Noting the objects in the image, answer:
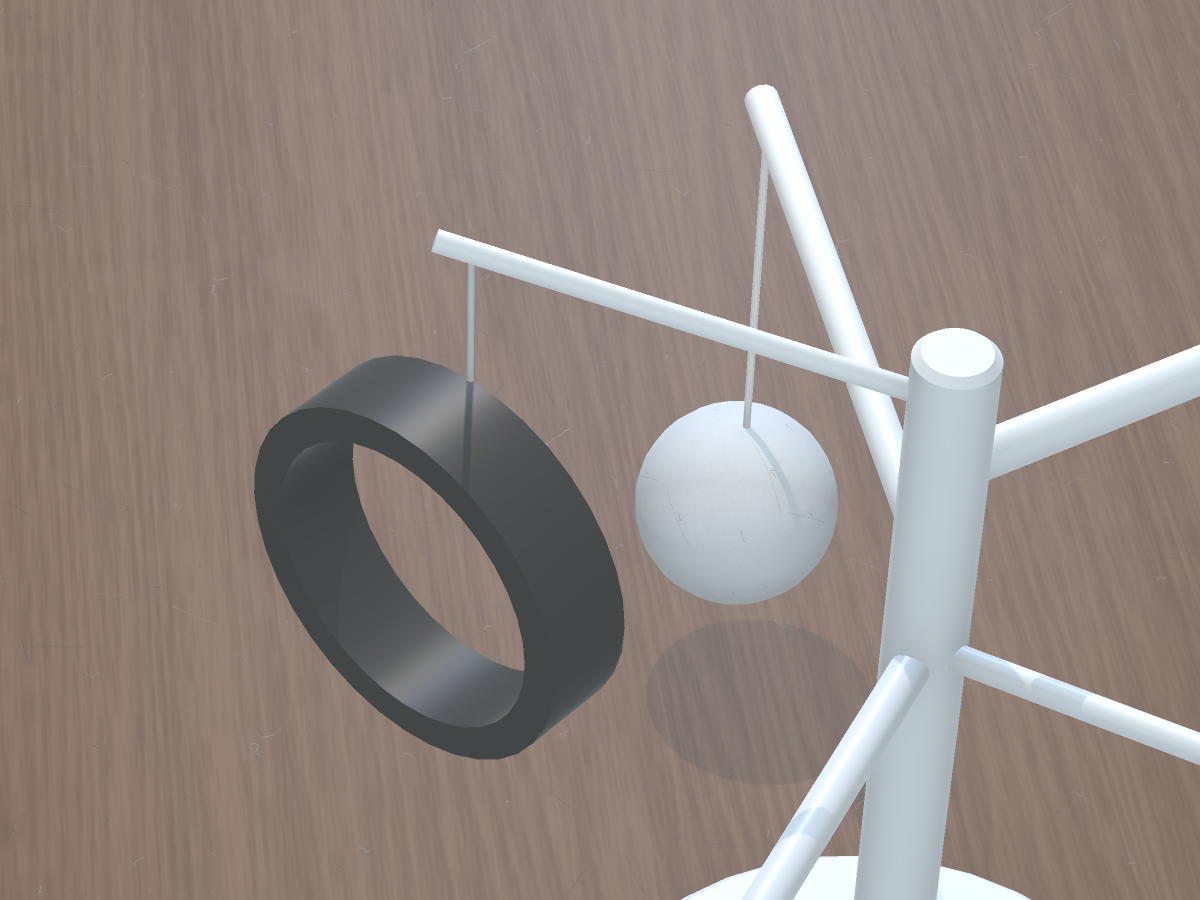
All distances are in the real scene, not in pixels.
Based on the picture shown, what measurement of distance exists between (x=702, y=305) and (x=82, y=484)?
20.9cm

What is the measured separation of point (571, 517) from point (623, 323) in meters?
0.398

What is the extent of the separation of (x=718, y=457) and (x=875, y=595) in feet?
0.365

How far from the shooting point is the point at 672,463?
1142mm

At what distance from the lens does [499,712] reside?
3.143ft

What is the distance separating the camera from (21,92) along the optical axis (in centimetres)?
139.3

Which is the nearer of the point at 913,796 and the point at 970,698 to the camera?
the point at 913,796

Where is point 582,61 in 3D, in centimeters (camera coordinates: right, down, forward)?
(-0.6, -13.2, 141.4)

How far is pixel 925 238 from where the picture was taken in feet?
4.429

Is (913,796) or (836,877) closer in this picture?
(913,796)

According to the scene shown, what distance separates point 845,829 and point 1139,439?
0.191 meters

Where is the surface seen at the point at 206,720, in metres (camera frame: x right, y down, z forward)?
(-0.112, 0.077, 1.182)

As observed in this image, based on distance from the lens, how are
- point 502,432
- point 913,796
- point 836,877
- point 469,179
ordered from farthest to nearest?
point 469,179, point 836,877, point 913,796, point 502,432

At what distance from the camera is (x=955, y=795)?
3.835ft

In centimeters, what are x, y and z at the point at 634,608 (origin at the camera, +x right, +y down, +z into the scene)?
(1.0, 4.7, 122.0)

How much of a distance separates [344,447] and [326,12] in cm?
48.3

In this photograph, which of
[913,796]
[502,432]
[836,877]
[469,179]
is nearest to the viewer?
[502,432]

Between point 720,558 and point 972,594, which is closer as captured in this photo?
point 972,594

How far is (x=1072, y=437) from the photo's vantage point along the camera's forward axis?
36.99 inches

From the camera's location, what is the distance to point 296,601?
982 mm

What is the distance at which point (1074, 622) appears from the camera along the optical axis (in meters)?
1.221

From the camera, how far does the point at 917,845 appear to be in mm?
1002

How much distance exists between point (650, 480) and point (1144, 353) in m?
0.230
